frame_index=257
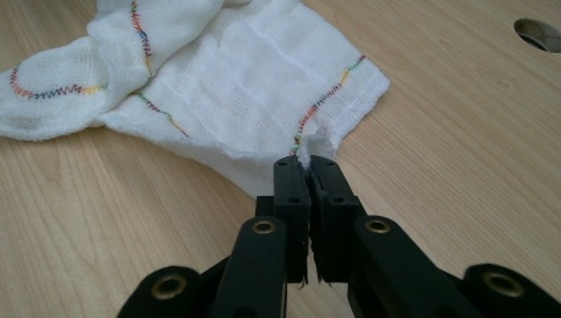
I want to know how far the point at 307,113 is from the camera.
18.2 centimeters

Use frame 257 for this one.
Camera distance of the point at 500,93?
22.4 centimeters

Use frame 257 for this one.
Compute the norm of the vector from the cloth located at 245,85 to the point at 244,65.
1.7 centimeters

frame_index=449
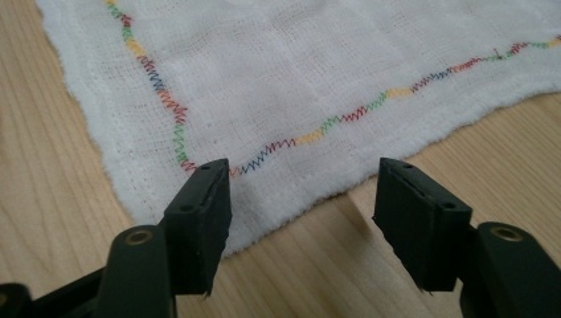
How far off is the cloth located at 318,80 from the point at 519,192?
10.1 centimeters

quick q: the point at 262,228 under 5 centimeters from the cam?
no

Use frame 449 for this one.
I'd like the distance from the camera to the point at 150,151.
11.5 centimeters

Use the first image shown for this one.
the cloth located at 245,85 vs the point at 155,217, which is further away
the cloth located at 245,85

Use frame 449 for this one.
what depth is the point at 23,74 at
12.2 centimeters

